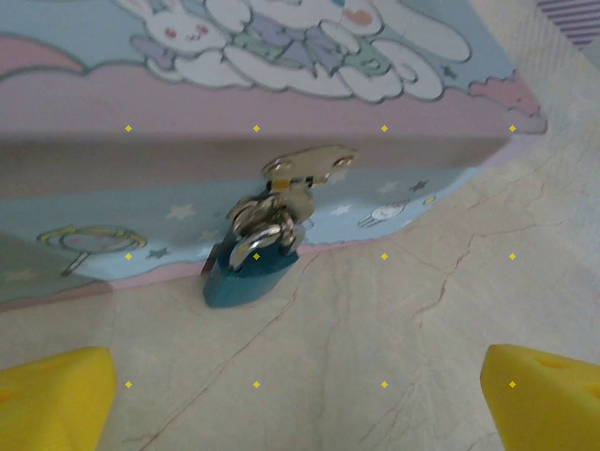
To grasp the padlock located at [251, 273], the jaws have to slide left.
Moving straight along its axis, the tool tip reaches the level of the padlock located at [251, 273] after 0.02 meters.
